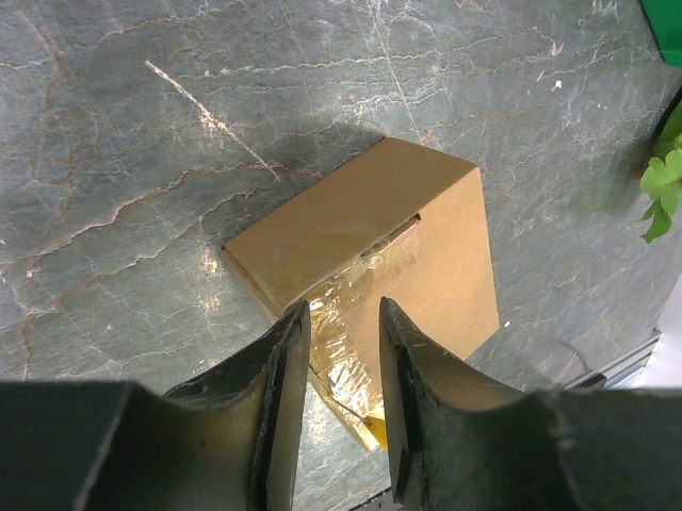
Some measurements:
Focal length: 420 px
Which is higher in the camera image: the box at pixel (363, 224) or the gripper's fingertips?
the box at pixel (363, 224)

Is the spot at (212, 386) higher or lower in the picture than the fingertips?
lower

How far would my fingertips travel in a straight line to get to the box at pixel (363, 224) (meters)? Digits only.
0.037

